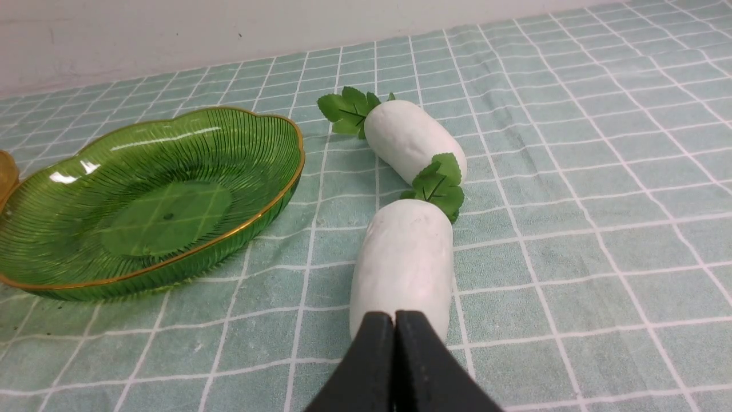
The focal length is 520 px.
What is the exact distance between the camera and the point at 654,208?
0.354 m

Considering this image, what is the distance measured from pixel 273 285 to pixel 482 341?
142 mm

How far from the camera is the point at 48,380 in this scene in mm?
313

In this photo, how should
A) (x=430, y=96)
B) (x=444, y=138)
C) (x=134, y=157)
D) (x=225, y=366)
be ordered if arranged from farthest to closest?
(x=430, y=96)
(x=134, y=157)
(x=444, y=138)
(x=225, y=366)

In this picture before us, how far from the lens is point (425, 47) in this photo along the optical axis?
68.9cm

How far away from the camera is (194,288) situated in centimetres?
36.2

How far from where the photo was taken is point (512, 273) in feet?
1.068

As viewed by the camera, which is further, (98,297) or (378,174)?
(378,174)

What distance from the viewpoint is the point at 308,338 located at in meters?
0.308

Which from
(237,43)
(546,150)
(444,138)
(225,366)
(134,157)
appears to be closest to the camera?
(225,366)

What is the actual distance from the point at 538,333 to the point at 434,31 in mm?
556

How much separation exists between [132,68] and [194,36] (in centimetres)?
11.4

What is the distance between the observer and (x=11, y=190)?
0.441 metres

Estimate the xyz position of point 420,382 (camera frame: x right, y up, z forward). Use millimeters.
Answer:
(7, -27, 85)

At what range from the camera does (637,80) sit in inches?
20.14

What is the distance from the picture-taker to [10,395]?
1.008ft

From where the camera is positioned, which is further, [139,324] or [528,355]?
[139,324]

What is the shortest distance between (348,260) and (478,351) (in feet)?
0.383

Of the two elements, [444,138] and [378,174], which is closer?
[444,138]

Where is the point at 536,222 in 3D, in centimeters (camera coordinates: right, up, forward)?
(11.1, -0.5, 36.2)

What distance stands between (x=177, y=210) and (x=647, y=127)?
0.405 meters

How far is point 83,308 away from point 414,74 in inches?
16.97

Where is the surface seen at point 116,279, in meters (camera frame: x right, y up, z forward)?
(-0.161, -0.040, 0.322)
